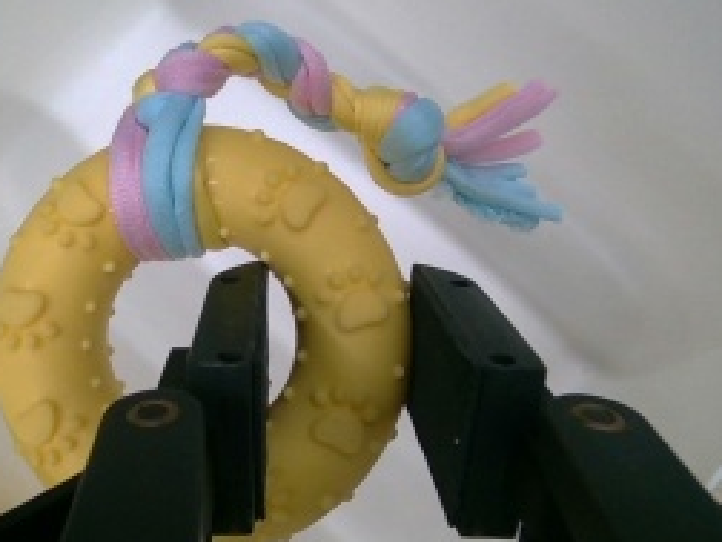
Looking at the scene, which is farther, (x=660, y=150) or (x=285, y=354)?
(x=285, y=354)

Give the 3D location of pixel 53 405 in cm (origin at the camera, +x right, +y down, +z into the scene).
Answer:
(-4.7, 2.1, 8.9)

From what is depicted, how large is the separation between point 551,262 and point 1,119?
21.9 centimetres

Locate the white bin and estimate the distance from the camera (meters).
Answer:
[686,93], 0.182 meters

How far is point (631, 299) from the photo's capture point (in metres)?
0.242

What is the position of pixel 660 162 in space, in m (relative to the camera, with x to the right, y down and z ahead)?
(0.091, -0.033, 0.205)

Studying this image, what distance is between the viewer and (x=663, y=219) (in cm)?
22.1

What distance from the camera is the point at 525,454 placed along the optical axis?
0.260 feet

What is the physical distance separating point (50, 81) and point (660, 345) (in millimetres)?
257

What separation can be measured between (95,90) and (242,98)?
61mm

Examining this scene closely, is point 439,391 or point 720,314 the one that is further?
point 720,314

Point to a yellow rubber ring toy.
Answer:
[55, 339]

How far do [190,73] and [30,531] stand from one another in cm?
6.8

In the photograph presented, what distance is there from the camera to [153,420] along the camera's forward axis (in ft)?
0.228

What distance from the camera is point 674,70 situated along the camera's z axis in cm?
18.0

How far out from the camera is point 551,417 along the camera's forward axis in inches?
2.95

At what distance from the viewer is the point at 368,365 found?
0.312 ft

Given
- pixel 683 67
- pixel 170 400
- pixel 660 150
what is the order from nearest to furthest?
pixel 170 400 → pixel 683 67 → pixel 660 150

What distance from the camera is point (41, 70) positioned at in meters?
0.235
